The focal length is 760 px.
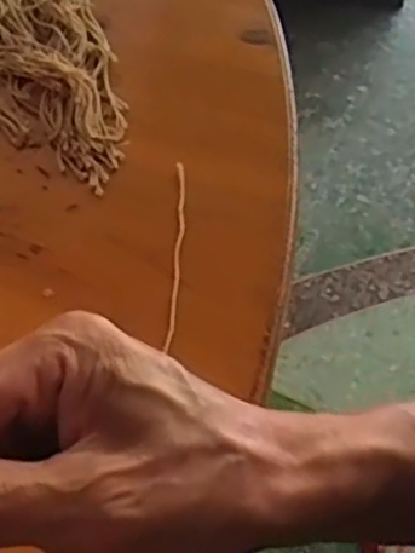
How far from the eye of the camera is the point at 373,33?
5.189 feet

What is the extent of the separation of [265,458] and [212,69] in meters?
0.338

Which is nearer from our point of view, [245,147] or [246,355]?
[246,355]

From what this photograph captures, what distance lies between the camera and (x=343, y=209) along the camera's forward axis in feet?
4.438

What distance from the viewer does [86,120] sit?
1.565 feet

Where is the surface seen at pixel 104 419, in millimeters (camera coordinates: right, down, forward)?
(-30, 41, 234)

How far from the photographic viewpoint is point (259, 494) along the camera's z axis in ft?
0.787

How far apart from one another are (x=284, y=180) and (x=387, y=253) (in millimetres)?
889

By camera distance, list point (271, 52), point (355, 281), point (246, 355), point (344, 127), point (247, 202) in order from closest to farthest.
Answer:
1. point (246, 355)
2. point (247, 202)
3. point (271, 52)
4. point (355, 281)
5. point (344, 127)

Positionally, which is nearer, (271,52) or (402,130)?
(271,52)

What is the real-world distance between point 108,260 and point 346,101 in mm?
1162

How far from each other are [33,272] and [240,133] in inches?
6.09

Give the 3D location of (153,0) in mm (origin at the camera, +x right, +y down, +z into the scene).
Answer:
(-42, -212, 560)

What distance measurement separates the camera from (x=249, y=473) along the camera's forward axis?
0.239 m

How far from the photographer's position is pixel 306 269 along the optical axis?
1295 mm

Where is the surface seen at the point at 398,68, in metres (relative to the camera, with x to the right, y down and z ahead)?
(0.398, -0.429, 1.520)

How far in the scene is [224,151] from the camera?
46.9 centimetres

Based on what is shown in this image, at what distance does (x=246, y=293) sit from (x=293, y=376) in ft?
2.685

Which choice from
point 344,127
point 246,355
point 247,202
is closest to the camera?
point 246,355

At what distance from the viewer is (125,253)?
0.438 m

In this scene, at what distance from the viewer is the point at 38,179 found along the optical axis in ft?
1.545

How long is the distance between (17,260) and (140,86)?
5.97 inches

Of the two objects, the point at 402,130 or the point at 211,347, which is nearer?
the point at 211,347
